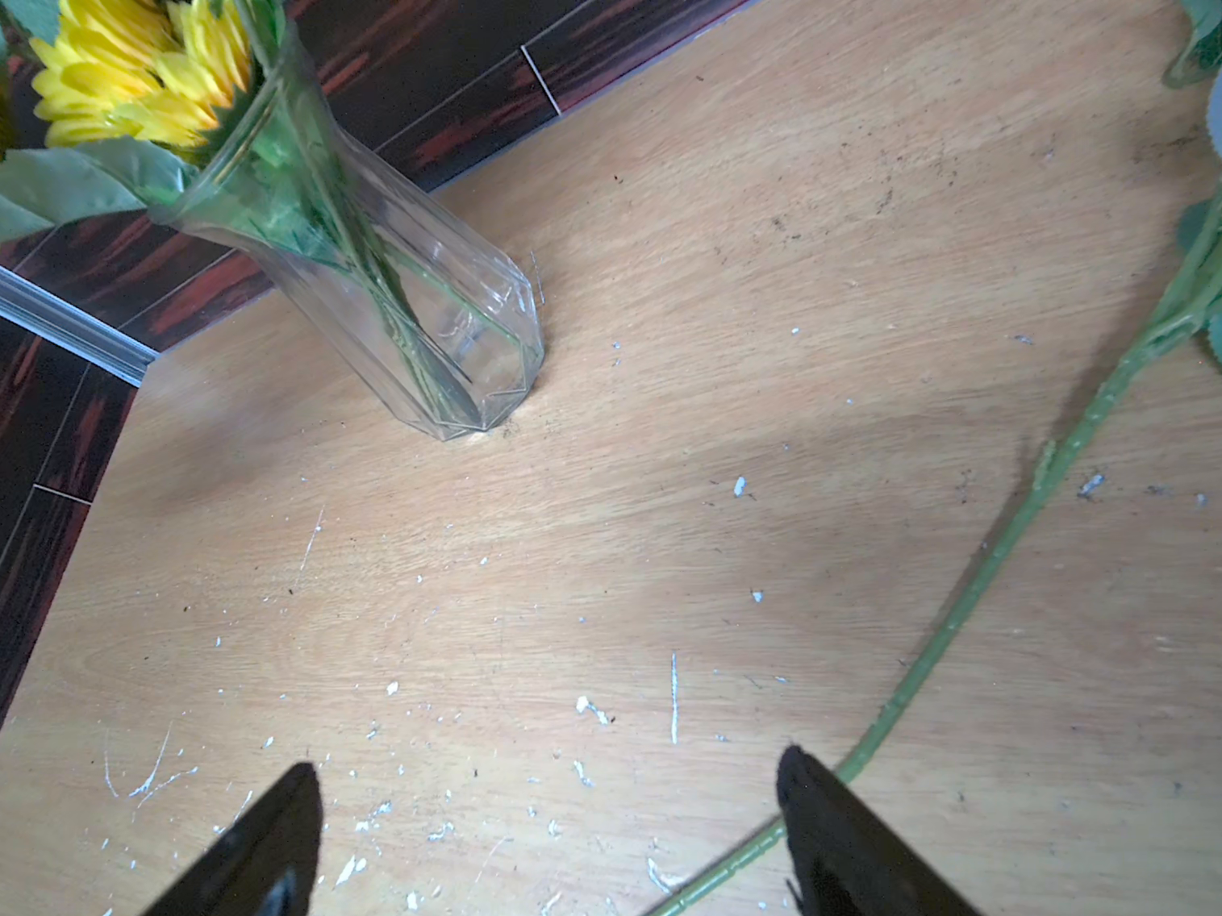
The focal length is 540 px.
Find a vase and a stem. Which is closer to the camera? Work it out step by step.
Vase: at (408, 290), depth: about 27.4 cm
Stem: at (1171, 327), depth: about 17.3 cm
Compare the depths: 17.3 < 27.4
Closer: stem
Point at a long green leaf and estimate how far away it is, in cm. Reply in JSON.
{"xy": [53, 186], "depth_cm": 18.6}
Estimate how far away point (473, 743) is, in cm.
26.1
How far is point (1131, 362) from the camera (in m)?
0.17
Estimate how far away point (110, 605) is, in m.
0.53
